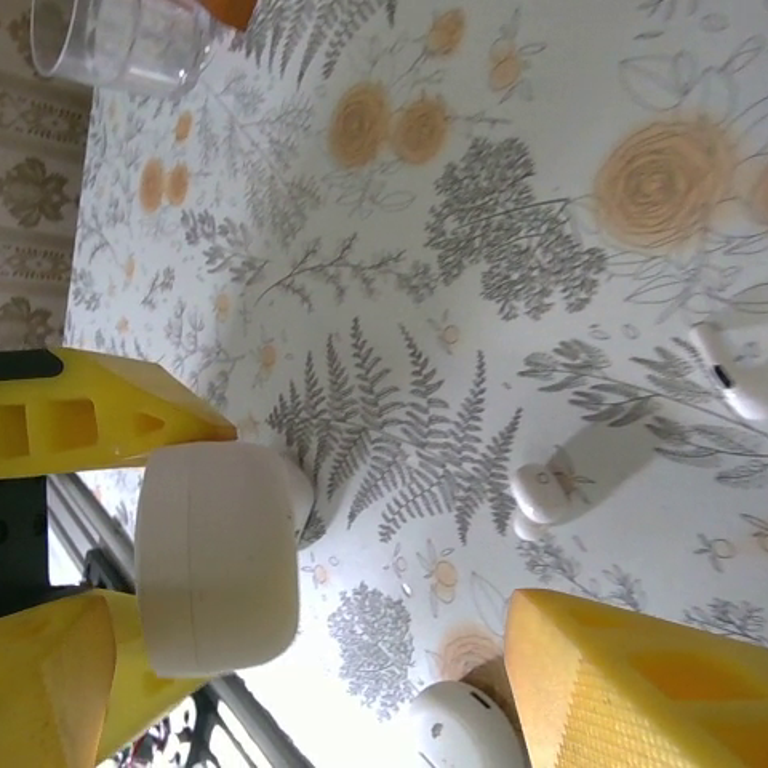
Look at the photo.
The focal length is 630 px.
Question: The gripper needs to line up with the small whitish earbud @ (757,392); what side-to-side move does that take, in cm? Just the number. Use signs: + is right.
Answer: 12.4

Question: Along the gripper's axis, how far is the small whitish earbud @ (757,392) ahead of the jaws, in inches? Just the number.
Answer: 3.2

